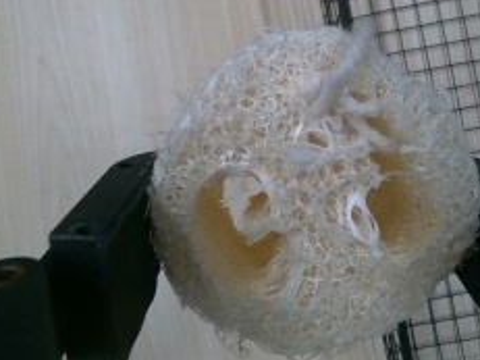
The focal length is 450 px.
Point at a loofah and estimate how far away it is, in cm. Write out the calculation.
Location: (314, 192)
Edges: (200, 315), (414, 80)
Apparent span = sqrt((414 - 200)^2 + (315 - 80)^2) = 318 px
Actual span: about 5.5 cm
Distance from the camera = focal length * actual span / apparent span = 450 * 5.5 / 318 = 7.8 cm
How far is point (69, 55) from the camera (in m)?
0.276
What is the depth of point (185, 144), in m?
0.075
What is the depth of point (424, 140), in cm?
7.3
